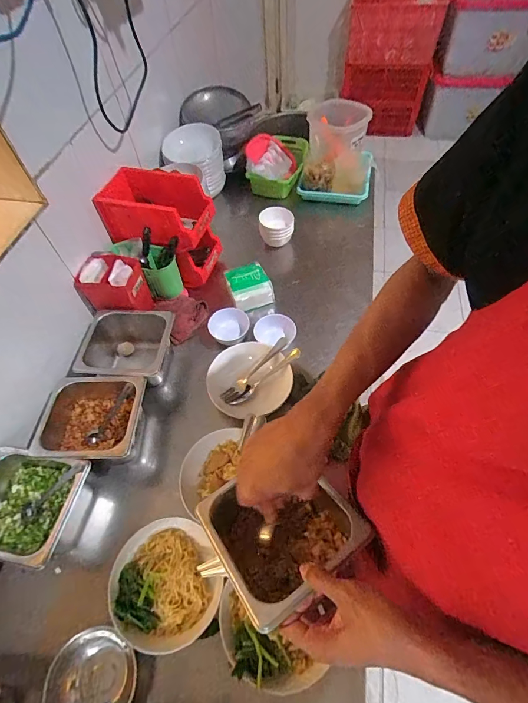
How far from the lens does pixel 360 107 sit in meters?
1.063

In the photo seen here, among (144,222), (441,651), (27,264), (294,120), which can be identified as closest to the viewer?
(441,651)

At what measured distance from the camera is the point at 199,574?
0.555 metres

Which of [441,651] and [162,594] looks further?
[162,594]

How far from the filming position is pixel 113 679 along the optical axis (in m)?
0.527

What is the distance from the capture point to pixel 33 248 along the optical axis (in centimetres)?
66.6

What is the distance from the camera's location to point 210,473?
25.63 inches

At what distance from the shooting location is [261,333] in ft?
2.692

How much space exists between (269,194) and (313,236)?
0.768 ft

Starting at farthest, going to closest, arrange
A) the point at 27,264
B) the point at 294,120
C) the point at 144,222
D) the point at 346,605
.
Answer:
the point at 294,120
the point at 144,222
the point at 27,264
the point at 346,605

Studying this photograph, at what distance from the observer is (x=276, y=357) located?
0.766m

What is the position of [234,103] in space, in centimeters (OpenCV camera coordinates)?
(-10.6, -90.1, 131.0)

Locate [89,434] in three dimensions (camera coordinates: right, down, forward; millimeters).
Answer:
(-340, 162, 704)

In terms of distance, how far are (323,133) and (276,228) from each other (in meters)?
0.333

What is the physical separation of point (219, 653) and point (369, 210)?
1.119 m

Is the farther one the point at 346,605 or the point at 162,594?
the point at 162,594

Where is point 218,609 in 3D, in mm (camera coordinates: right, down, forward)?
(-68, 385, 539)

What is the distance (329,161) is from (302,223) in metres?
0.200

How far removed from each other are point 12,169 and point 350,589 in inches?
31.46

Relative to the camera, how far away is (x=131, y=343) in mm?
837

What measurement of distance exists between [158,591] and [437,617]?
1.305ft

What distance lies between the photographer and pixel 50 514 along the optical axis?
2.038 ft

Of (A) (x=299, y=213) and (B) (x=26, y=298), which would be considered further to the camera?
(A) (x=299, y=213)
